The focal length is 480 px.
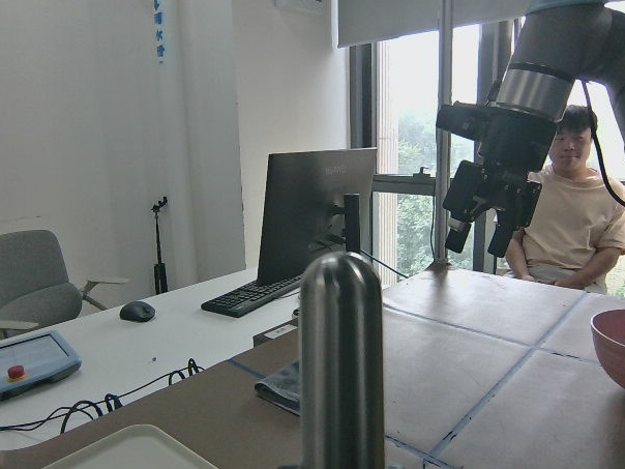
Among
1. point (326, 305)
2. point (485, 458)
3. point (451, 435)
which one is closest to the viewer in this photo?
point (326, 305)

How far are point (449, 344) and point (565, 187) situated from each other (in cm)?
155.7

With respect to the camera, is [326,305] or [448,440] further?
[448,440]

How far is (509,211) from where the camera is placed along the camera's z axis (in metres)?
0.57

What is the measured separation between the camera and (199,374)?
808mm

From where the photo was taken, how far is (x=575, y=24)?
495 mm

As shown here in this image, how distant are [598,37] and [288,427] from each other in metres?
0.59

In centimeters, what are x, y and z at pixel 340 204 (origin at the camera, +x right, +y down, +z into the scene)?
(8.0, -8.4, 135.3)

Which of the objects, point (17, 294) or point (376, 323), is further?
point (17, 294)

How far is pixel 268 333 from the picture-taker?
41.53 inches

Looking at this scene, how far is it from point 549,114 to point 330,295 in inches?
19.91

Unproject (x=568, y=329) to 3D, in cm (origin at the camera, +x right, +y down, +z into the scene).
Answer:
(51.3, 19.1, 96.8)

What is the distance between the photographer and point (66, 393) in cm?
94.8

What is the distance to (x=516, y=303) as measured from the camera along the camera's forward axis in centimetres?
111.9

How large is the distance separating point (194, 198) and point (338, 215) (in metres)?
1.58

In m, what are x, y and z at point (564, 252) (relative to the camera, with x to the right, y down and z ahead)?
(1.080, 0.076, 2.073)

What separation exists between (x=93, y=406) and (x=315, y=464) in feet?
2.56

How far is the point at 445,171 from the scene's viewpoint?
1350 millimetres

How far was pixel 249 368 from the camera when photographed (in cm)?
82.8

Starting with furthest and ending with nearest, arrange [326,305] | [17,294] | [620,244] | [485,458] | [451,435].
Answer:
[620,244], [17,294], [451,435], [485,458], [326,305]

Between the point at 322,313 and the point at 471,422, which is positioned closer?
the point at 322,313

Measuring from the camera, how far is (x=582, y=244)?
2.06 meters

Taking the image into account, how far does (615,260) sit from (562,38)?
1.83 meters
